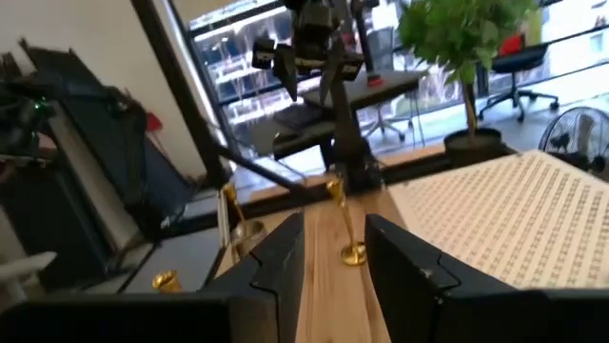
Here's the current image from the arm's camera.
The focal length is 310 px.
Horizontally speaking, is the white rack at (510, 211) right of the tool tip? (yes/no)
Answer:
Yes
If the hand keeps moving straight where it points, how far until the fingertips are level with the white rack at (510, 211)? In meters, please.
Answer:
About 0.225 m
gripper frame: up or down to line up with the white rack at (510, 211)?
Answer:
Down
